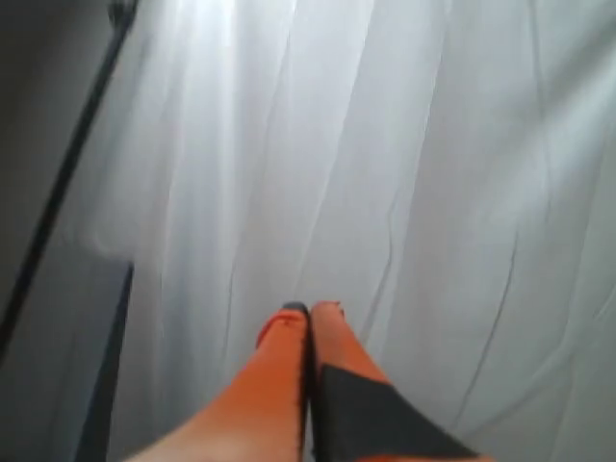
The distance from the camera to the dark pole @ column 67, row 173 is 69.8 centimeters.
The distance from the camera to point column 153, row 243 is 73.0 centimeters.
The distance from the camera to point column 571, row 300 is 66.6 centimeters.
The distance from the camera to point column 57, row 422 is 97.4 centimeters.
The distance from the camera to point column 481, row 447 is 69.5 centimeters.
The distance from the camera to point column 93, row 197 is 74.6 centimeters.
